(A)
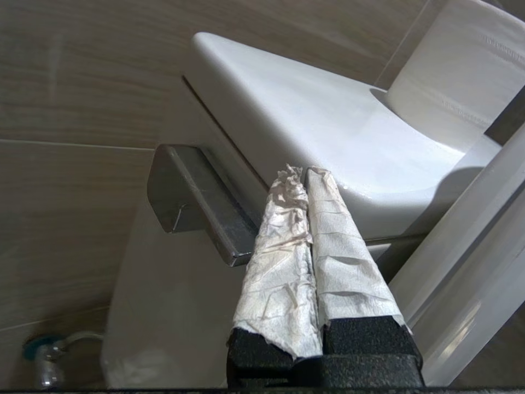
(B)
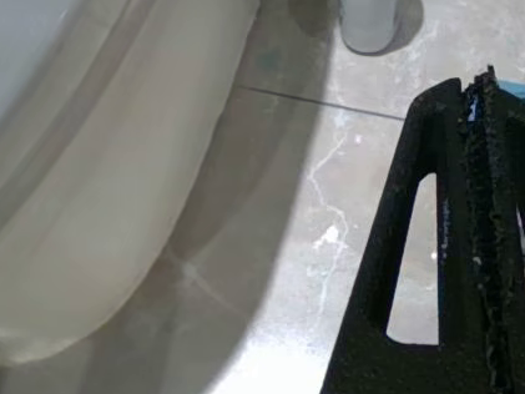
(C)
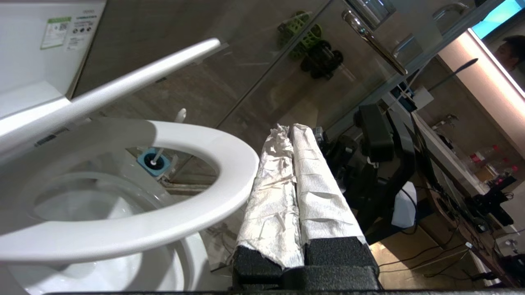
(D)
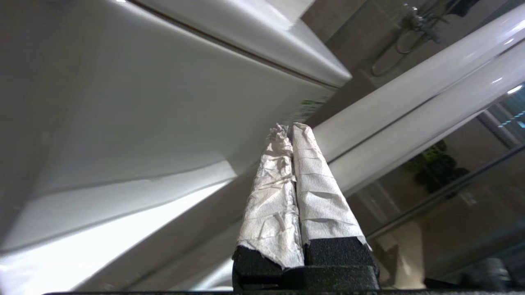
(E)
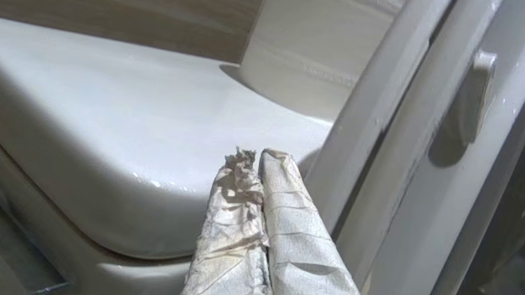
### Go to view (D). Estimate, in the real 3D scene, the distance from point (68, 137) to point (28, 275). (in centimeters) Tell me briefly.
They're about 19.3 centimetres apart.

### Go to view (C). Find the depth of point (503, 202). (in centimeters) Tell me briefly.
Looks like 107.7 centimetres.

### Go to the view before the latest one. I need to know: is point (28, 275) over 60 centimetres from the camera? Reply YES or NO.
NO.

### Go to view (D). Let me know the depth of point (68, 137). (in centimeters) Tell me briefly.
Point (68, 137) sits about 19.4 centimetres away.

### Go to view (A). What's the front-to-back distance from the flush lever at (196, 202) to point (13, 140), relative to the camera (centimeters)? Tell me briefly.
I'd say 14.7 centimetres.

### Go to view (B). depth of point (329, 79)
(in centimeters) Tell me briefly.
Maybe 79.3 centimetres.

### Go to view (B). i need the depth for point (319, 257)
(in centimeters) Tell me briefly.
72.6 centimetres.

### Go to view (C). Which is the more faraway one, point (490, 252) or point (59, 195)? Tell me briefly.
I'd go with point (490, 252).

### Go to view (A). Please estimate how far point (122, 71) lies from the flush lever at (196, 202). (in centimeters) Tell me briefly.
I get 22.2 centimetres.

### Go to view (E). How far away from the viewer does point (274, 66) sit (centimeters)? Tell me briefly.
31.2 centimetres, roughly.

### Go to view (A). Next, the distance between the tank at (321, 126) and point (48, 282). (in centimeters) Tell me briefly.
They're about 44.0 centimetres apart.

